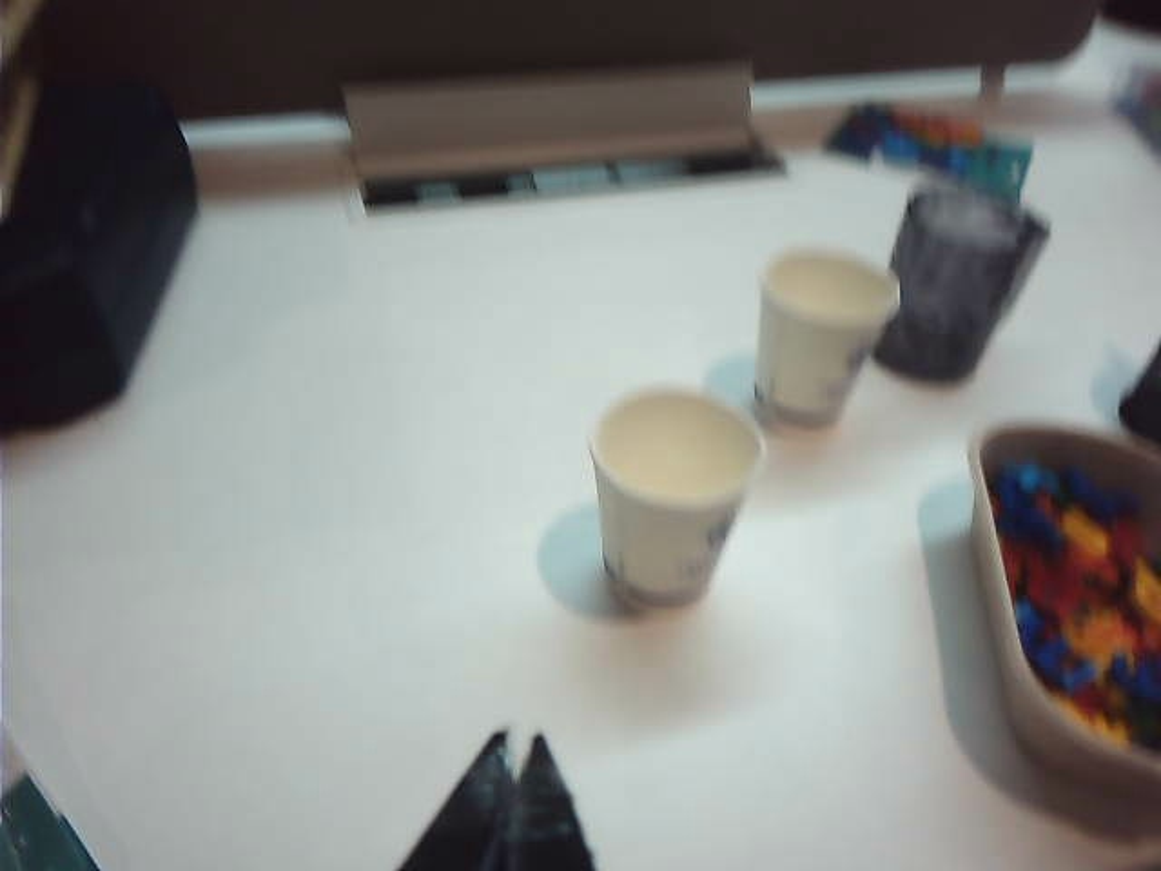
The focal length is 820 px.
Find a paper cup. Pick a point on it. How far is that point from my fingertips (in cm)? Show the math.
Where the fingertips would meet: pixel (515, 767), depth ~ 9.5 cm
Paper cup: pixel (679, 454), depth ~ 39.2 cm
Forward = object depth - fingertip depth = 39.2 - 9.5 = 29.7 cm
Right of the fingertips ~ 4.9 cm
Down from the fingertips ~ -3.0 cm
Total distance = sqrt(forward**2 + right**2 + down**2) = sqrt(29.7**2 + 4.9**2 + (-3.0)**2) = 30.3 cm
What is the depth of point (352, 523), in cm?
42.1
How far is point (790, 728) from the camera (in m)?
0.352
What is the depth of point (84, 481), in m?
0.432
